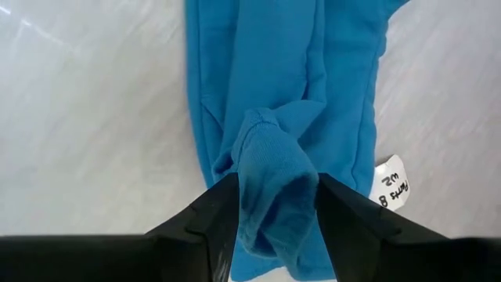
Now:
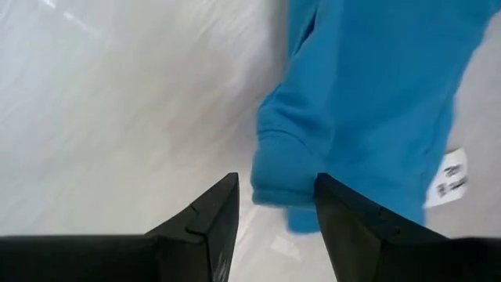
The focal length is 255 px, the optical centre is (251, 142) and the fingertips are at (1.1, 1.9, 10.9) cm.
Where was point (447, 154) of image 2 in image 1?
[382, 164]
